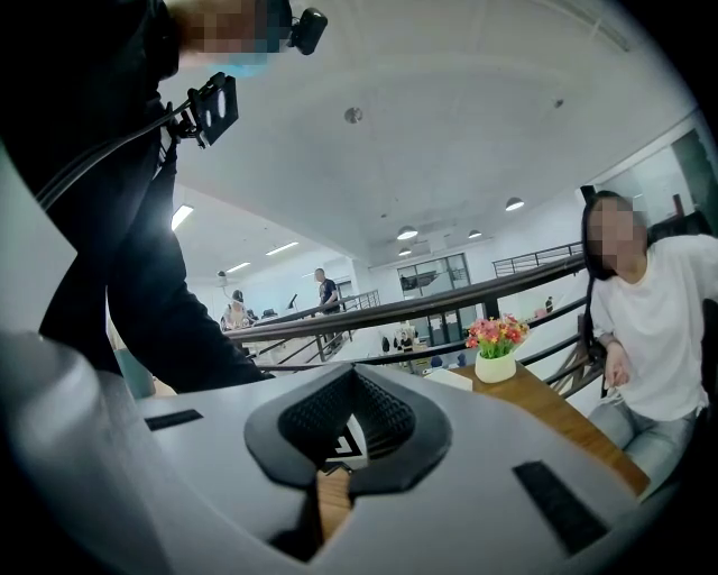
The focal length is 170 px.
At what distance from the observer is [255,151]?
1.420 m

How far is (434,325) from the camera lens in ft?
23.518

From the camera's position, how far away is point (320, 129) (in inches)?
76.76

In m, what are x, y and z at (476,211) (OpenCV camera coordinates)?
(4.788, -2.952, 5.745)

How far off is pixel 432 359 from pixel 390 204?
5.272 m

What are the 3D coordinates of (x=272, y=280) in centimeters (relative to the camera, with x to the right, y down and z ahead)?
(-315.6, -16.7, 587.5)

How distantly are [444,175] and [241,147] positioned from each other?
4381mm

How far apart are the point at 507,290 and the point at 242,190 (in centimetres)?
202.4

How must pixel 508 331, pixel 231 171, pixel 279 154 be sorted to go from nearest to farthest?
pixel 508 331, pixel 231 171, pixel 279 154

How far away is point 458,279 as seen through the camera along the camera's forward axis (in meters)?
6.877

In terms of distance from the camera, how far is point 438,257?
7.106 m

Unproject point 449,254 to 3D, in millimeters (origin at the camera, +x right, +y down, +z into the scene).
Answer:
(4094, -1358, 7001)

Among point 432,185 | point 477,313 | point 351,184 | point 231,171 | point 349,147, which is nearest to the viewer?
point 231,171

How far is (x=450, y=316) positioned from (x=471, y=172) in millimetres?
5707

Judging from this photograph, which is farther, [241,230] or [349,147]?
[241,230]

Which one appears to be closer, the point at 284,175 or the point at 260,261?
the point at 284,175

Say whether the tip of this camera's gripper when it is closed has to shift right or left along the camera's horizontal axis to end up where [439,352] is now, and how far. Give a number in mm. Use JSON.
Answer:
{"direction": "right", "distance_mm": 342}

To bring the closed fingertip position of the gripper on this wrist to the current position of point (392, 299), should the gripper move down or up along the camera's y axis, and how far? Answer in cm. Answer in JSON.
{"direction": "down", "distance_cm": 57.4}

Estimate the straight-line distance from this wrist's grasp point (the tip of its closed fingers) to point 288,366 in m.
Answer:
0.916

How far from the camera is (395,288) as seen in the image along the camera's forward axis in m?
7.234

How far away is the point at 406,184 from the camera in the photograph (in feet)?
12.630

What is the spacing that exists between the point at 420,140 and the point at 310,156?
2.020 metres

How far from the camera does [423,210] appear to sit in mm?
5242

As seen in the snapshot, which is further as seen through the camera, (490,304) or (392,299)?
(392,299)

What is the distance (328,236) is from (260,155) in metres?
1.804

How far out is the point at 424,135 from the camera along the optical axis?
2348 mm

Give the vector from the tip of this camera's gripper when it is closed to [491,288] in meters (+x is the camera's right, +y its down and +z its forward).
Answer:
(0.524, -0.040, 0.449)
